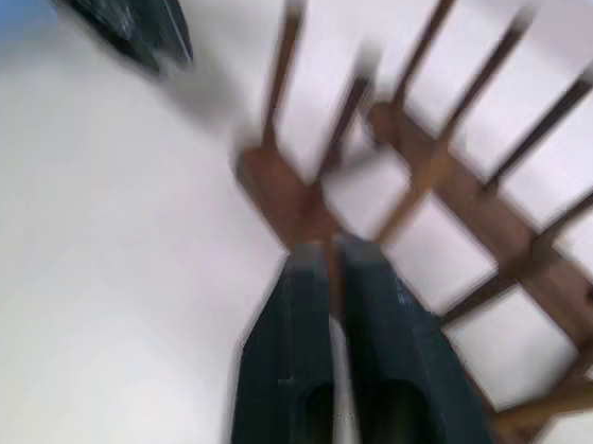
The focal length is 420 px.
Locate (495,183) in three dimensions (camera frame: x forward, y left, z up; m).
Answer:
(0.229, -0.108, 0.021)

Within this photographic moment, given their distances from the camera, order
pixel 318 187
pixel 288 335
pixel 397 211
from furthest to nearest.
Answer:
pixel 318 187
pixel 397 211
pixel 288 335

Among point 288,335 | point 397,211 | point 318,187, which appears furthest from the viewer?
point 318,187

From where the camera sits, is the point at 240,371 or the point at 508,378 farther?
the point at 508,378

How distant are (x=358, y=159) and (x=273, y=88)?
9.6cm

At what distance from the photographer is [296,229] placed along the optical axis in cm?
19.1

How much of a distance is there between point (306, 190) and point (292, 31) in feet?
0.246

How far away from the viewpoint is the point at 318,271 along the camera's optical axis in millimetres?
79

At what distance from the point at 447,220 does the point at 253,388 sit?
0.195 metres

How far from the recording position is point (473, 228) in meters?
0.231

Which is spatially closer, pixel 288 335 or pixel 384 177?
pixel 288 335

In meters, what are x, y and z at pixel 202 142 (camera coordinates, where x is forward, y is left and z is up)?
(0.217, 0.049, 0.041)

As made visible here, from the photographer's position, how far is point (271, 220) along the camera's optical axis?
0.644 ft

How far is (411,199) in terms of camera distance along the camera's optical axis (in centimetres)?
12.1

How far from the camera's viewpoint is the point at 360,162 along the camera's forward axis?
23.9cm

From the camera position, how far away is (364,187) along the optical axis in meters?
0.230

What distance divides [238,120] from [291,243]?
0.083 m

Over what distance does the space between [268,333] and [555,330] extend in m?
0.197

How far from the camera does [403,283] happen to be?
7.8cm

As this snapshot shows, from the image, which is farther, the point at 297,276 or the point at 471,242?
the point at 471,242

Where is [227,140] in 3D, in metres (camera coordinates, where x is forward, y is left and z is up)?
(0.222, 0.036, 0.043)

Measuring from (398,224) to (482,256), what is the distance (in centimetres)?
11.9

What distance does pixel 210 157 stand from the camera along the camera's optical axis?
0.699 ft
